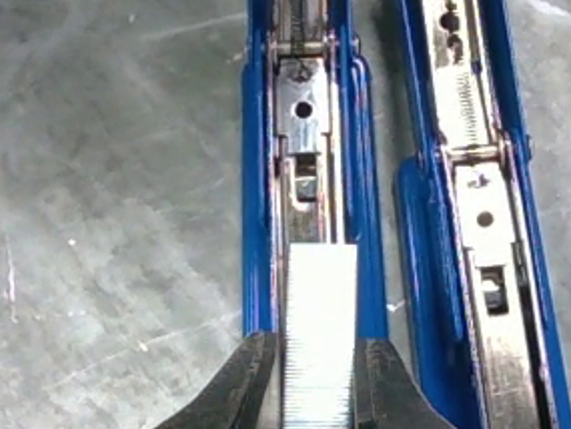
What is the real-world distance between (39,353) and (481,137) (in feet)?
0.39

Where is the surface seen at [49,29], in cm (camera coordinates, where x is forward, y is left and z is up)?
(23.3, 6.1, 4.8)

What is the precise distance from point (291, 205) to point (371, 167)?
0.03 metres

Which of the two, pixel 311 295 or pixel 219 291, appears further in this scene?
pixel 219 291

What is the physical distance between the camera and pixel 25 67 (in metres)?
0.23

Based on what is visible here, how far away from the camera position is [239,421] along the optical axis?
0.10 meters

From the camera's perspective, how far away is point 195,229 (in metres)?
0.22

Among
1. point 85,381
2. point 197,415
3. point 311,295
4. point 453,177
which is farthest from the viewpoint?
point 85,381

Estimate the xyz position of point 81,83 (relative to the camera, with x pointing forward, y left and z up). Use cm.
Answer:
(22.9, 5.2, 3.3)

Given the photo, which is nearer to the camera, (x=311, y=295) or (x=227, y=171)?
(x=311, y=295)

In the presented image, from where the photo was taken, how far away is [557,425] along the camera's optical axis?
176 millimetres

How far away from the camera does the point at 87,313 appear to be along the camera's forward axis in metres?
0.22

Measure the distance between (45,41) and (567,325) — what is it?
0.15 meters

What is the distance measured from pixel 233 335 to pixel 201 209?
0.03 meters

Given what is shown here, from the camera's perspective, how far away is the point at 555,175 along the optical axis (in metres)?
0.21

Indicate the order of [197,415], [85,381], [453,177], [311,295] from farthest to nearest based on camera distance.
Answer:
1. [85,381]
2. [453,177]
3. [311,295]
4. [197,415]

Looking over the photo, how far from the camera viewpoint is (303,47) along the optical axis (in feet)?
0.65

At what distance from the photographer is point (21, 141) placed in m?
0.23

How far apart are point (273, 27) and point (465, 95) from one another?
1.82 inches

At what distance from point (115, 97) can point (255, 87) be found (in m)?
0.04

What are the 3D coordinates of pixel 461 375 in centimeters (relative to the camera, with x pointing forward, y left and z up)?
(18.4, -3.8, -3.5)

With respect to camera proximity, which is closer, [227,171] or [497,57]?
[497,57]

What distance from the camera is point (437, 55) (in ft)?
0.65
